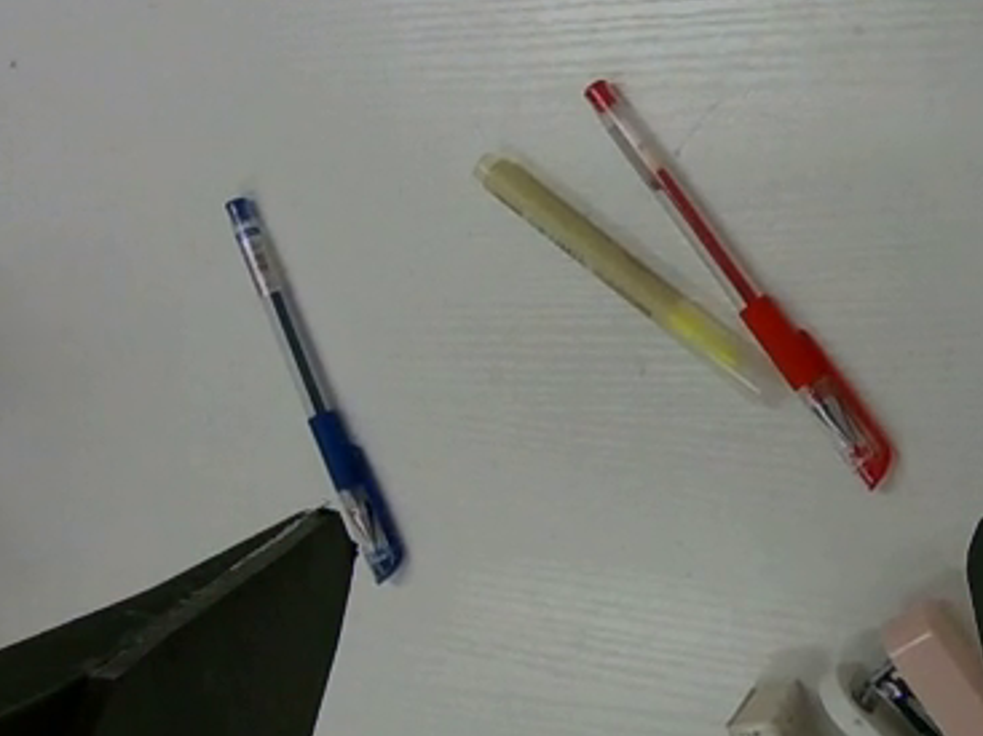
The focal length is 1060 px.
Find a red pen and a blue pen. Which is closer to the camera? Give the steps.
Red pen: at (788, 346), depth ≈ 31.1 cm
Blue pen: at (373, 528), depth ≈ 38.0 cm
Compare the depths: 31.1 < 38.0
Closer to the camera: red pen
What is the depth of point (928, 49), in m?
0.29
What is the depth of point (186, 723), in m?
0.10
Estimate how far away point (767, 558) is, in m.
0.33
